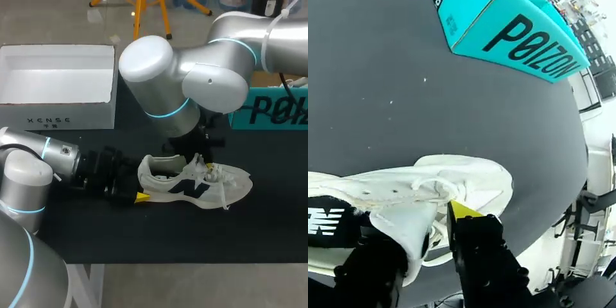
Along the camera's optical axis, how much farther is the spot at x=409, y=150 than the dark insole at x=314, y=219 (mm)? How much farther the spot at x=409, y=150 is than the dark insole at x=314, y=219 from the camera: 95 millimetres.
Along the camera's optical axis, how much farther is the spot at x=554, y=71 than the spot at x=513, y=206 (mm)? How much farther the spot at x=554, y=71 is than the spot at x=513, y=206 from the camera: 78 millimetres.
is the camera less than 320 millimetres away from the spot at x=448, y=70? yes
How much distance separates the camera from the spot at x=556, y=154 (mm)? The spot at x=556, y=154 appears at a camera distance of 374 millimetres.
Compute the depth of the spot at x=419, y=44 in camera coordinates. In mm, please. The spot at x=419, y=44 is at a depth of 210 millimetres.
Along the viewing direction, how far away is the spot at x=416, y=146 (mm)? Seen from the camera, the spot at x=416, y=146 lies at a depth of 194 millimetres.
